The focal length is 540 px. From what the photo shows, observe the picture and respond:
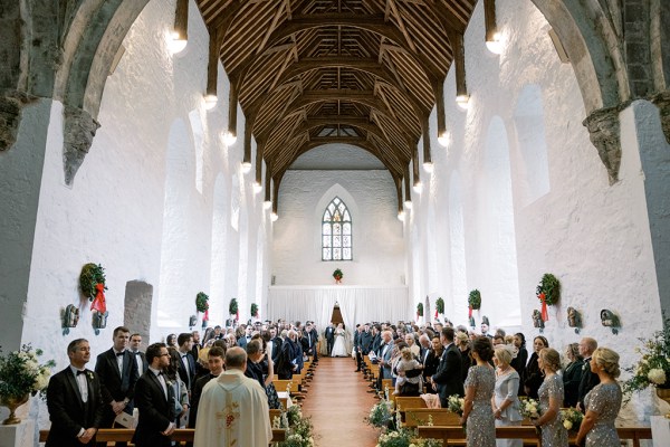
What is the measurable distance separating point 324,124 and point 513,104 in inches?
568

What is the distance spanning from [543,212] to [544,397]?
408cm

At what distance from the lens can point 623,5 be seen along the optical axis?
5.59 meters

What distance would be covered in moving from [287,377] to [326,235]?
1359cm

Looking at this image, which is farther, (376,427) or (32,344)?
(376,427)

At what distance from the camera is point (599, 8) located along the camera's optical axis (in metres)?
5.71

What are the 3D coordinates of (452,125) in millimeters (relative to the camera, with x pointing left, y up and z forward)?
(-2836, 2352, 13039)

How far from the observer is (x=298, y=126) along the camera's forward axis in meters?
21.5

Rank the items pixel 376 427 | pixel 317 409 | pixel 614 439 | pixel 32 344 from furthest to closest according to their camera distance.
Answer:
pixel 317 409, pixel 376 427, pixel 32 344, pixel 614 439

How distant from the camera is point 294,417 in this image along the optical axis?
5785mm

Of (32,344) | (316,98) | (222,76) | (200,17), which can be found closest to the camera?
(32,344)

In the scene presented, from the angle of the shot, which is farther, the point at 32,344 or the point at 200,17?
the point at 200,17

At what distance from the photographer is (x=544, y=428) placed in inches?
162

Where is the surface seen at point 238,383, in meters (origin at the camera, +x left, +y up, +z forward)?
(0.64, -1.06, 3.58)

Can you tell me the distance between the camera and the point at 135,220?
7727 millimetres

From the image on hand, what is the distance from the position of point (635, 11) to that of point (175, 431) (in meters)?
5.95

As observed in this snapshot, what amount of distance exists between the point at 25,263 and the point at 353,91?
580 inches

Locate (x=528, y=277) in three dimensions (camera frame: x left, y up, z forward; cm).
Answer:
(-296, -83, 827)

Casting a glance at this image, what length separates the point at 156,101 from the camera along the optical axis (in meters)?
8.52

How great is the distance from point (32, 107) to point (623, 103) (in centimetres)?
593

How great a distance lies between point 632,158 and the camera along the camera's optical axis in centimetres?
538

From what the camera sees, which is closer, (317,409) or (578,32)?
(578,32)

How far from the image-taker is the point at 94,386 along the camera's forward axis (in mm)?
4242
